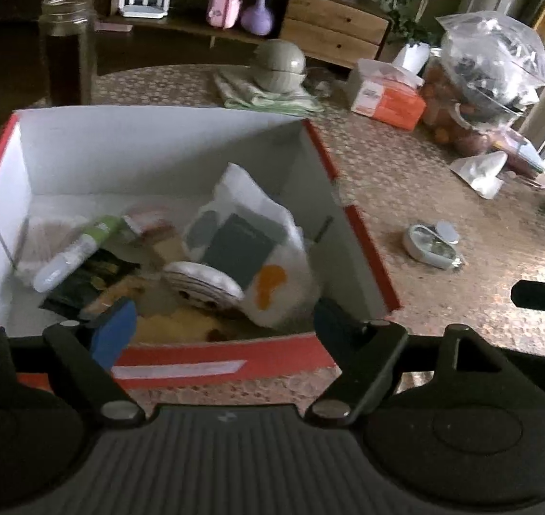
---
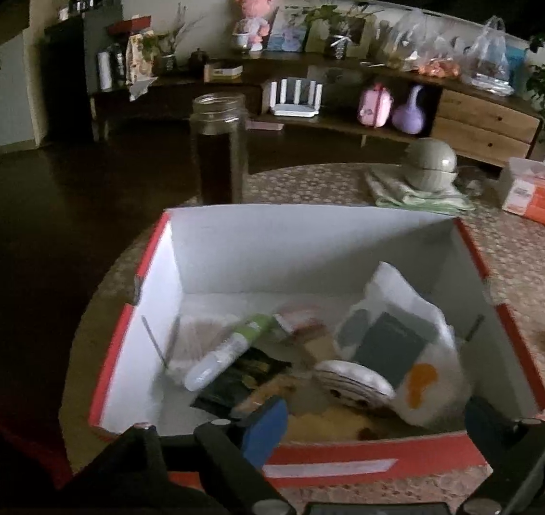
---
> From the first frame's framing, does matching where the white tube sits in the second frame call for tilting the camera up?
yes
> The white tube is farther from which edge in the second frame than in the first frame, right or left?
left
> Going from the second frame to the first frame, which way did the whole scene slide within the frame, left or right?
left
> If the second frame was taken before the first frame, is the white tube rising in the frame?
yes
